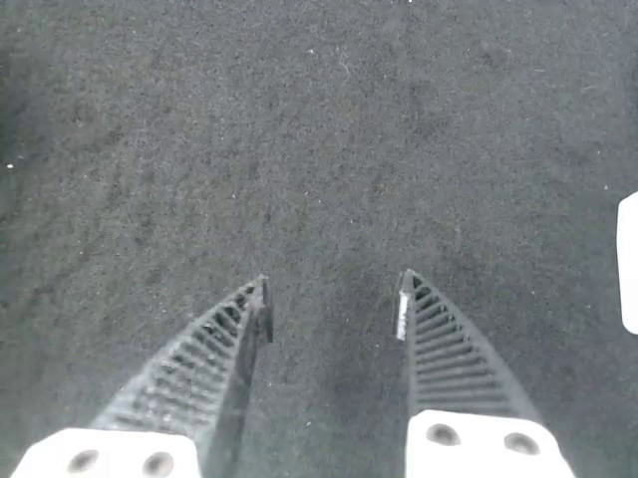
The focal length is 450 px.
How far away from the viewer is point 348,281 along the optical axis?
15.8cm

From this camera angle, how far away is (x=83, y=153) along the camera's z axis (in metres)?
0.17

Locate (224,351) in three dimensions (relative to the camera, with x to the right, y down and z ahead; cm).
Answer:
(-1.9, 2.6, 10.0)

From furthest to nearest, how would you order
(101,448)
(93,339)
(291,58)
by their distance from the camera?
(291,58)
(93,339)
(101,448)

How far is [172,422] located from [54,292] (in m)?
0.10

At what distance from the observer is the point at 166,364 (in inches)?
3.67

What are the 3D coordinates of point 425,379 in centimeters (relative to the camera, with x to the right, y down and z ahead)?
(2.3, 3.0, 9.2)

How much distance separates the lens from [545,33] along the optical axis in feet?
0.59

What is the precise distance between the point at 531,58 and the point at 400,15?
5.5cm

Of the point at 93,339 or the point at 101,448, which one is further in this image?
the point at 93,339

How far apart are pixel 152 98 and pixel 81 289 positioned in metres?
0.08

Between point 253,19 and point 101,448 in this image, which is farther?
point 253,19

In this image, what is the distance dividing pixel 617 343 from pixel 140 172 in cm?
17.8

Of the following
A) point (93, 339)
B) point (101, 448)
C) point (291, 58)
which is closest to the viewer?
point (101, 448)

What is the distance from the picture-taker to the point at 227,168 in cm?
17.0

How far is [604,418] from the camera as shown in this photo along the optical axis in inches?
5.72

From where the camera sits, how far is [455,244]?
0.527 feet

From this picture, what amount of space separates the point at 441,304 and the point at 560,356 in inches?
2.65

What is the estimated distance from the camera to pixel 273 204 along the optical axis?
0.17 meters

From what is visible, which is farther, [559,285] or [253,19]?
[253,19]

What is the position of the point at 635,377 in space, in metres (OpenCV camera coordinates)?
(0.106, 0.048, 0.148)

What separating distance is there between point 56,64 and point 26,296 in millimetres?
93

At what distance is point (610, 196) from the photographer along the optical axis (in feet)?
0.54
